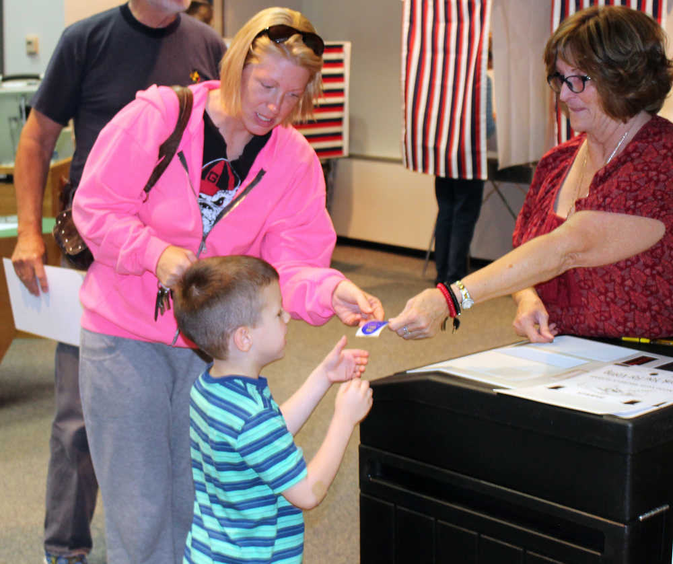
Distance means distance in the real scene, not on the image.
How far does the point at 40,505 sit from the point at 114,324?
4.66 feet

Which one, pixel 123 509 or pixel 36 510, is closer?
pixel 123 509

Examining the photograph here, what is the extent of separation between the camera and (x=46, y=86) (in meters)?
2.24

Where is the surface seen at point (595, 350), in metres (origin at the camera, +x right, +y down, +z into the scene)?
(0.53, 0.14, 1.86)

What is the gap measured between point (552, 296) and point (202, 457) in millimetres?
929

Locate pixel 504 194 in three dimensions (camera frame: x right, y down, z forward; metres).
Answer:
(1.16, -0.60, 6.23)

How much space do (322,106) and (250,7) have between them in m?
1.52

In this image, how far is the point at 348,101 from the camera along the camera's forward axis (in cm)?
683

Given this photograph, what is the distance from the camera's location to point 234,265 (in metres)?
1.46

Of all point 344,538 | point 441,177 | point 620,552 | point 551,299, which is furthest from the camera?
point 441,177

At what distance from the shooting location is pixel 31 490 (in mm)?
3025

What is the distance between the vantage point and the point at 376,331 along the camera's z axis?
5.27 feet

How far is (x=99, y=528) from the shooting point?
2775 mm

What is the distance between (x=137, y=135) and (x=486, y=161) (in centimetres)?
345

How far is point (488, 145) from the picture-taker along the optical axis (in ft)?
18.4

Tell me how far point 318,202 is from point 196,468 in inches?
25.4

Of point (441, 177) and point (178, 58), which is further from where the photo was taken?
point (441, 177)

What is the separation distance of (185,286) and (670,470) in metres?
0.86

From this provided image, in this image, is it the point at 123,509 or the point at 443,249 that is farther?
the point at 443,249

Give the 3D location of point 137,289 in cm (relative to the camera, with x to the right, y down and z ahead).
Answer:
(-39, 1, 177)

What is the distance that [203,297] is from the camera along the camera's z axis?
1.45 m

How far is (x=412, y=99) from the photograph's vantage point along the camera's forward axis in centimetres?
501

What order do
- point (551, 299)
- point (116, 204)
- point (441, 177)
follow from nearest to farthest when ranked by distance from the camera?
point (116, 204)
point (551, 299)
point (441, 177)
